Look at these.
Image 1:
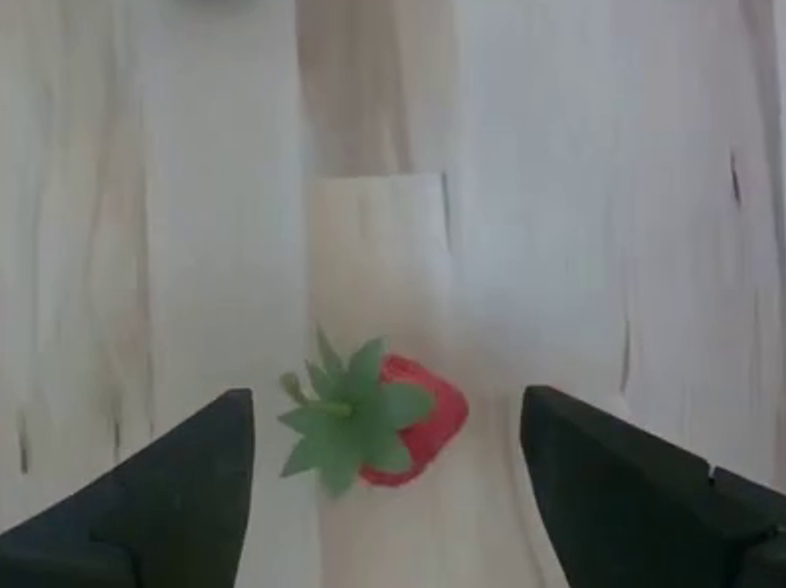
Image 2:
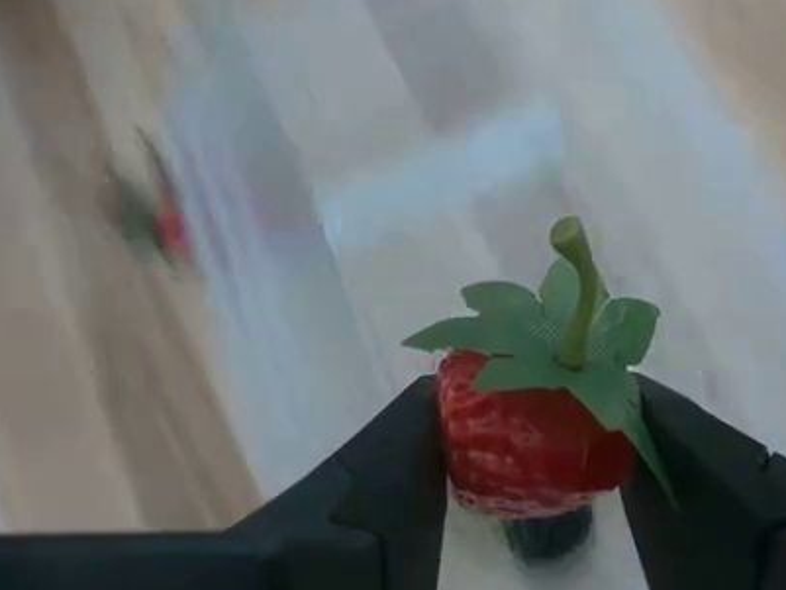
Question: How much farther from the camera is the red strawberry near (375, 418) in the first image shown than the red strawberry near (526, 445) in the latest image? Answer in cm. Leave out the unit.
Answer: 7.9

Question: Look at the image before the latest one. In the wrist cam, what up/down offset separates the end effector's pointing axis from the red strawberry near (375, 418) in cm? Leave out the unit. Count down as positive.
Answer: 3.1

